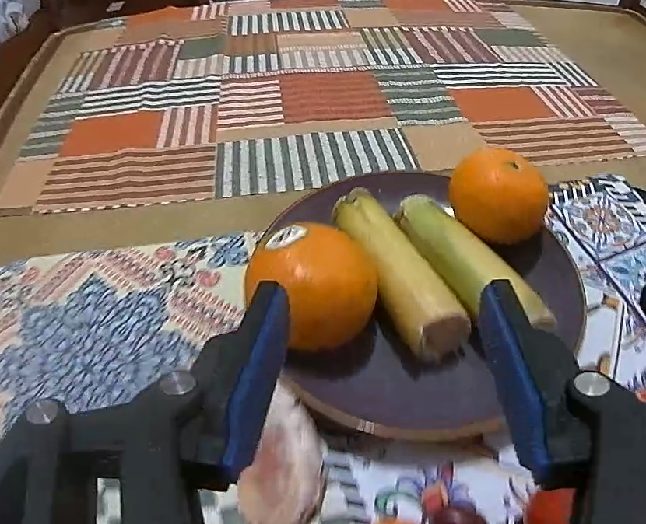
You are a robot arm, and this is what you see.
Of point (153,137) and point (266,465), the more remote from the camera is point (153,137).
Measured from the camera, point (112,41) is 99.2 cm away.
Going straight from point (112,41) to point (355,439) covers 110.6 cm.
The picture puts point (355,439) at a depth of 23.2 cm.
Comparing point (520,473) and point (526,203), the smaller distance from the camera belongs to point (520,473).
